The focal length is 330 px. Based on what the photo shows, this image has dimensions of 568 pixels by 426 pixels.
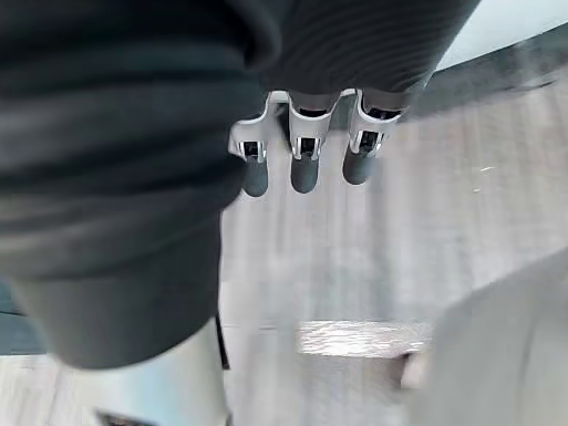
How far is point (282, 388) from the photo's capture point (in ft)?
1.880

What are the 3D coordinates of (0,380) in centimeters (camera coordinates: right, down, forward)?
(-77.3, 45.7, 91.2)

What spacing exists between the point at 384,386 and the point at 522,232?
31.0cm

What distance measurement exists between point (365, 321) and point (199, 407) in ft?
1.727

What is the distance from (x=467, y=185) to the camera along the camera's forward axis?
0.554 metres

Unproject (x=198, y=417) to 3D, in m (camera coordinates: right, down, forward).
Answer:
(-0.017, 0.040, 0.066)

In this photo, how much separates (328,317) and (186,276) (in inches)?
21.93

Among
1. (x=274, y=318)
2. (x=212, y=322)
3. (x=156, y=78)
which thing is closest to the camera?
(x=156, y=78)

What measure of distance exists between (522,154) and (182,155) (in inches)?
24.89

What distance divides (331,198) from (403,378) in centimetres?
32.6

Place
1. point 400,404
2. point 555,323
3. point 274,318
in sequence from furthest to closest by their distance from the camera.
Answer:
point 274,318 → point 400,404 → point 555,323

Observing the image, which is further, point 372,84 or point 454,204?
point 454,204

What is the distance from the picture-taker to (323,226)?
641 millimetres

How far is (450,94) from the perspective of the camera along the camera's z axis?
2.031 ft

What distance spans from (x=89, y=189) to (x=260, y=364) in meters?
0.622

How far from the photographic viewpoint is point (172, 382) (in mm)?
62

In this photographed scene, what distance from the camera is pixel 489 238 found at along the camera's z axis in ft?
1.685

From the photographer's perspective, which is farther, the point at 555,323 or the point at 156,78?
the point at 555,323

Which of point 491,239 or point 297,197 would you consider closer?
point 491,239

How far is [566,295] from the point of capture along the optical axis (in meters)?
0.153

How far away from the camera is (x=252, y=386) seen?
0.596 metres

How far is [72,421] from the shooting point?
757 mm

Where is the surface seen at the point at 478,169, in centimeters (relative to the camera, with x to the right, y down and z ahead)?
(32.5, -7.2, 55.4)
